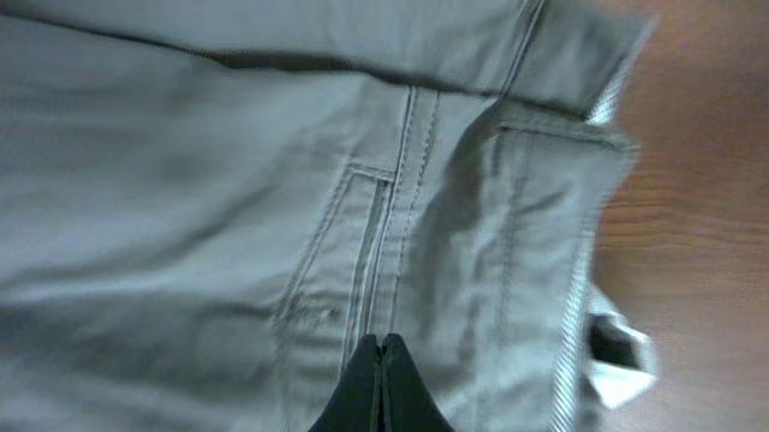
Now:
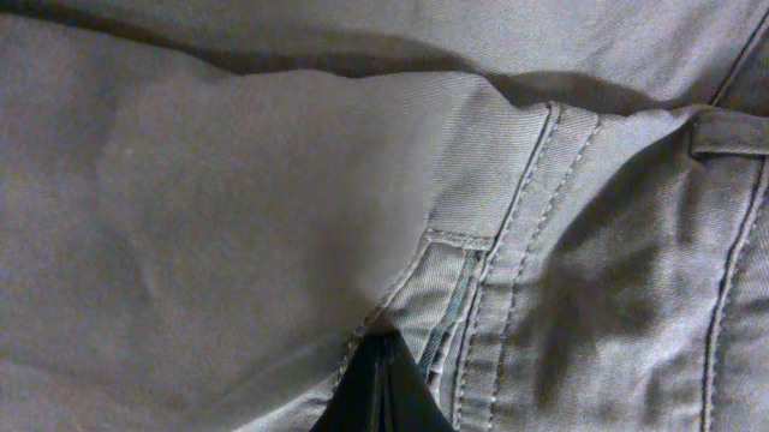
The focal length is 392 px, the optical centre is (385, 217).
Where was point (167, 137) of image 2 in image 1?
out of view
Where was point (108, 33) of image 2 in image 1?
out of view
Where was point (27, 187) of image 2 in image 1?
out of view
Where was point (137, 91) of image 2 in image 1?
out of view
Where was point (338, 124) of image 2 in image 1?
[22, 23]
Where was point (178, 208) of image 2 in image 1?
out of view
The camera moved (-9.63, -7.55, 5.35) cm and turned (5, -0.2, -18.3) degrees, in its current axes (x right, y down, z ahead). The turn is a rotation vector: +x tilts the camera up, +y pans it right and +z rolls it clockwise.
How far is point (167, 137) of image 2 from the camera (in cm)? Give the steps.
Same point in image 1: out of view, so can't triangulate
Depth: about 9.6 cm
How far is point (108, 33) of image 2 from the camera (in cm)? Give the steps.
Same point in image 1: out of view, so can't triangulate
Depth: about 9.3 cm
